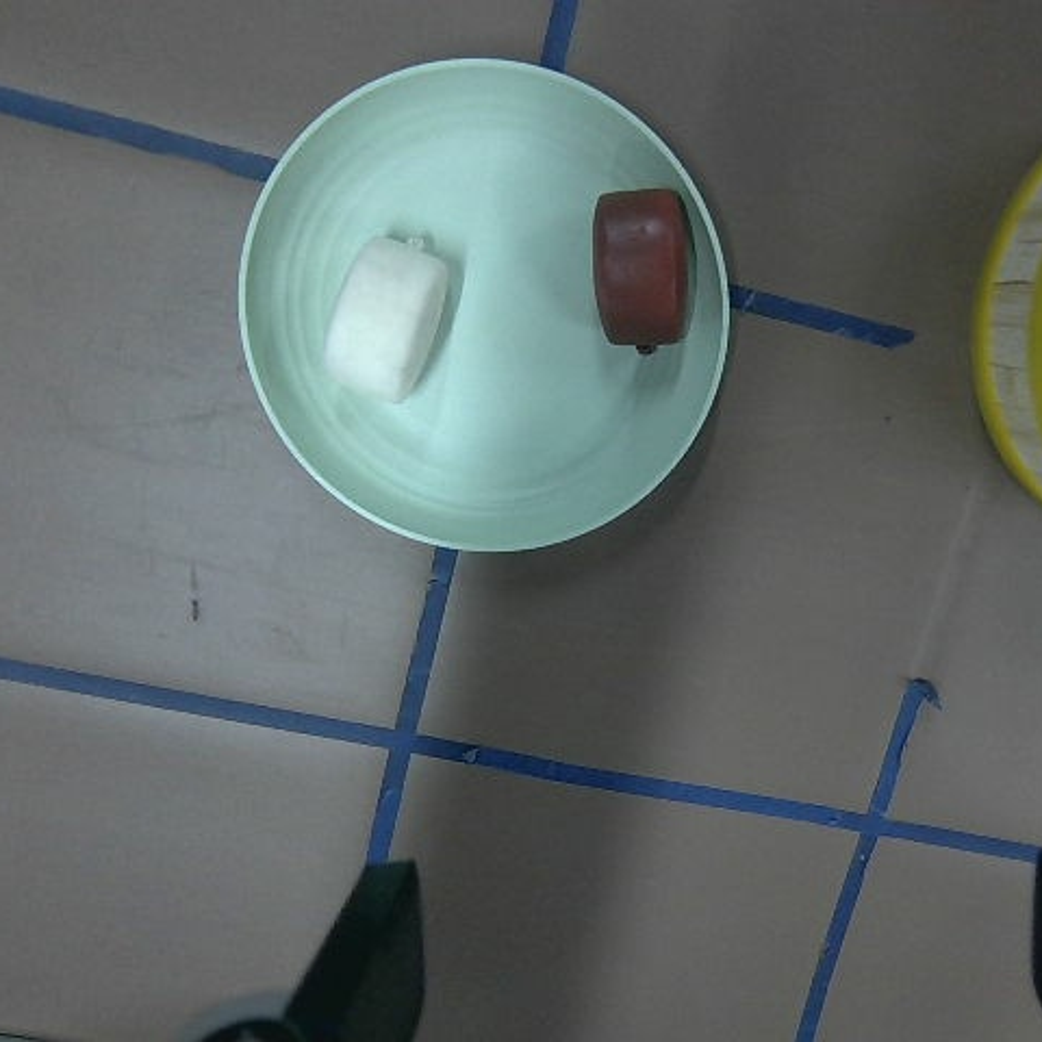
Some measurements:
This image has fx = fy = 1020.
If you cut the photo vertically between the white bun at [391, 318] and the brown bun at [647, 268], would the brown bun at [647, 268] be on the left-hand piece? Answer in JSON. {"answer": "no"}
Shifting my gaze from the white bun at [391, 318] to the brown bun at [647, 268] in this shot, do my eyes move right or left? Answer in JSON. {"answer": "right"}
